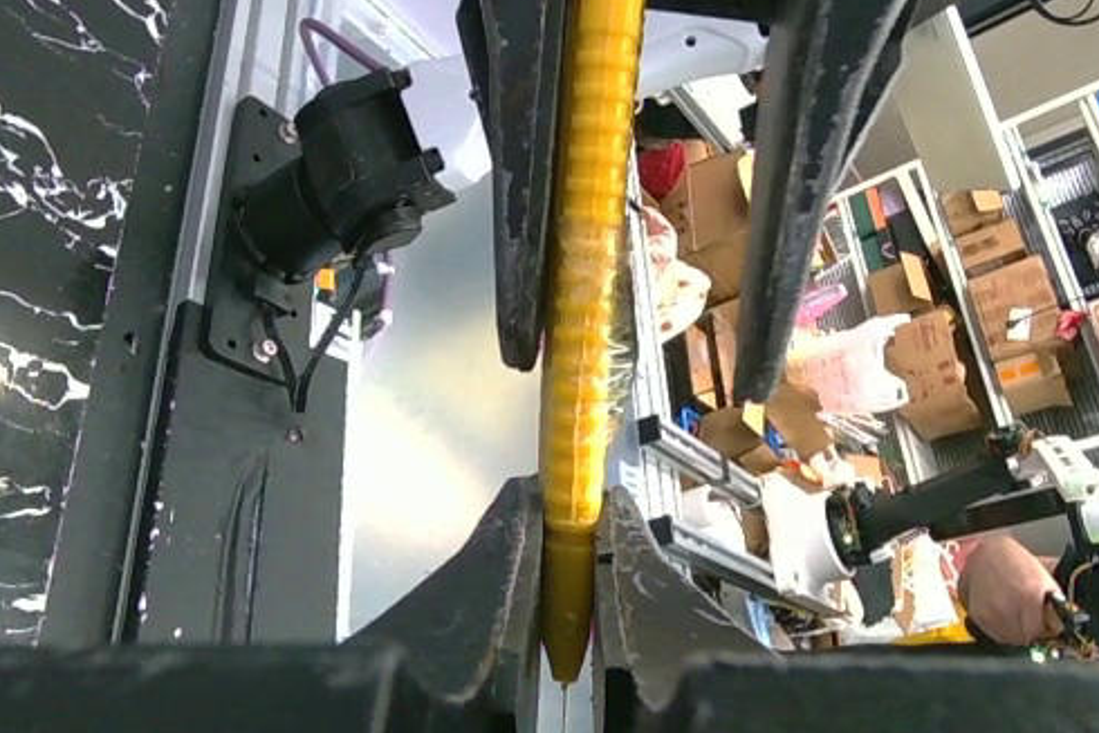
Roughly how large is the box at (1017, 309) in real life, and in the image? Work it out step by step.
True size ≈ 37.7 cm
Edge pixels: (1003, 268), (1031, 351)
Apparent size = √((1031 - 1003)² + (351 - 268)²) = 88 px
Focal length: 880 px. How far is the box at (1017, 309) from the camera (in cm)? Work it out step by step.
Depth = focal length × true size / apparent size = 880 × 37.7 / 88 = 377.0 cm
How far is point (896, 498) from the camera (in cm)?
106.0
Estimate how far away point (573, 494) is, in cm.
12.4
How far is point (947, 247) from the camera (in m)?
3.869
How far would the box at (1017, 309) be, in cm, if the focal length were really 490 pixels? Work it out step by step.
Depth = focal length × true size / apparent size = 490 × 37.7 / 88 = 209.9 cm
